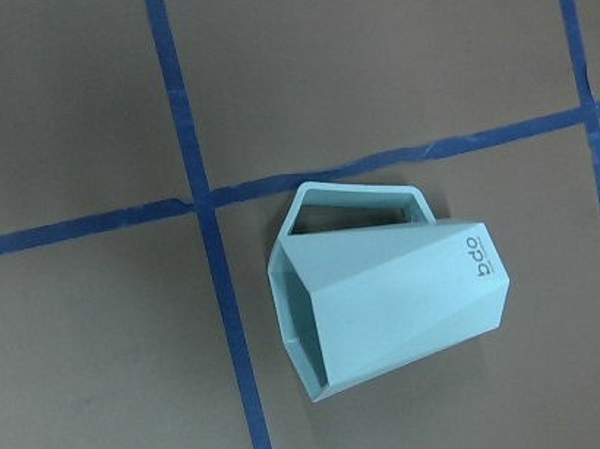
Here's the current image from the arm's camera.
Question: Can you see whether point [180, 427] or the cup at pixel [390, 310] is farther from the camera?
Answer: I think point [180, 427].

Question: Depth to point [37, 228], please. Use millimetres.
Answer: Roughly 352 millimetres.

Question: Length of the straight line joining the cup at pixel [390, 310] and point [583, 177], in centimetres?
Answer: They're about 18.4 centimetres apart.

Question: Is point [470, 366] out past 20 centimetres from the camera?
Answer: Yes.

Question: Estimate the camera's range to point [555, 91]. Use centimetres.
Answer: Depth: 41.7 centimetres.

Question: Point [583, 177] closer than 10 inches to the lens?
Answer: No.

